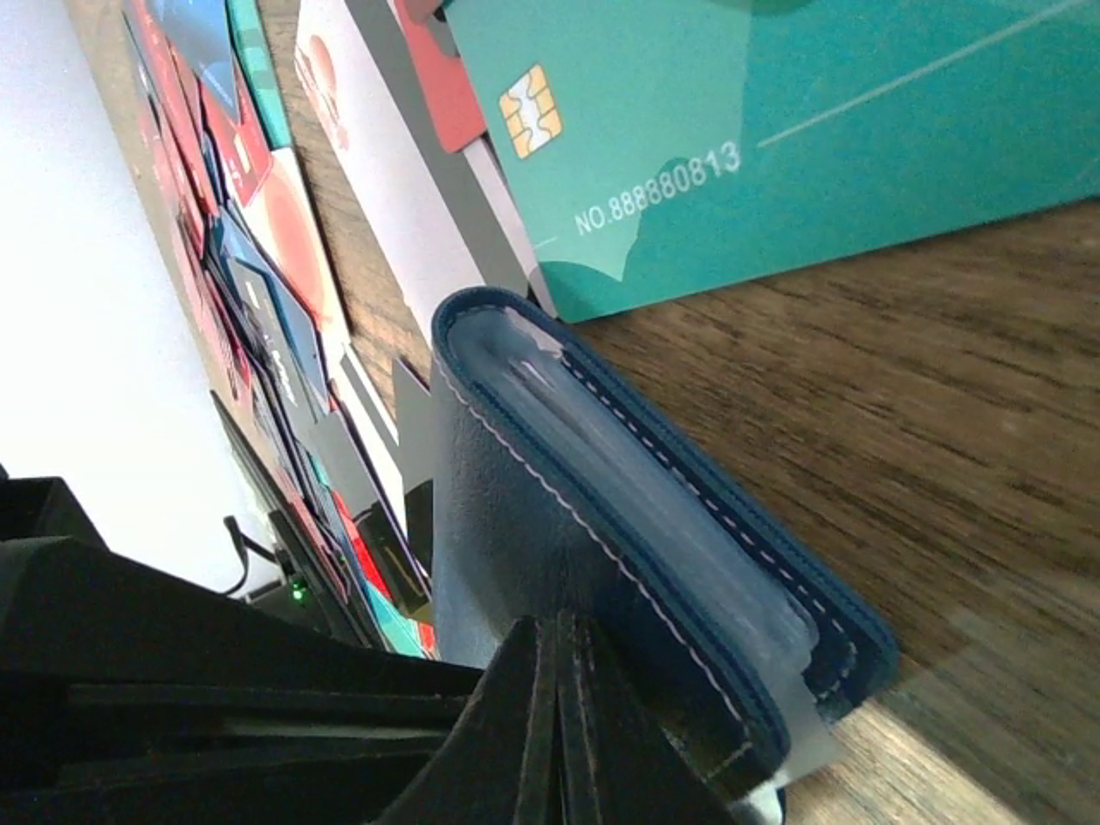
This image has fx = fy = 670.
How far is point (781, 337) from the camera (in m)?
0.069
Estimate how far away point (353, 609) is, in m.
0.406
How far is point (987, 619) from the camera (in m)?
0.062
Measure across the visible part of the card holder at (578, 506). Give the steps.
Actual size ≈ 6.4 cm
Edge pixels: (438, 430), (788, 753)
Size in the image = √((788 − 438)² + (753 − 430)²) = 476 px
